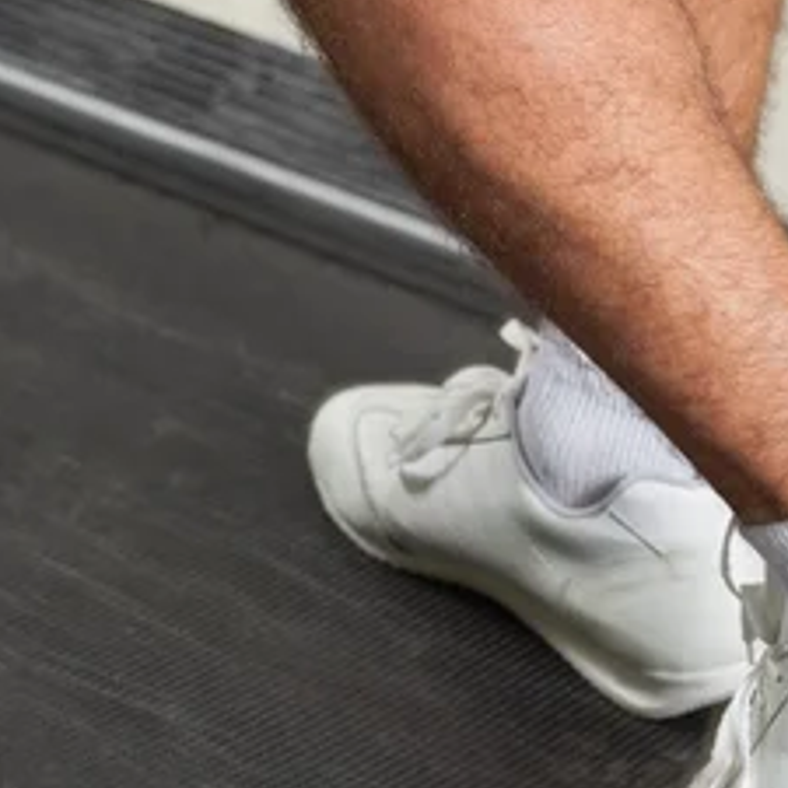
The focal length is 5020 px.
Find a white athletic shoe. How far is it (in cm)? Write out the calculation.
Pixel: (530, 544)
Edge pixels: (323, 408), (747, 667)
Size in the image = √((747 - 323)² + (667 - 408)²) = 497 px
True size ≈ 26.0 cm
Depth = focal length × true size / size in the image = 5020 × 26.0 / 497 = 262.6 cm
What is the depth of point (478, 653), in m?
2.676
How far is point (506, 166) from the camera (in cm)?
226.4
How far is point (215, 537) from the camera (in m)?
2.803
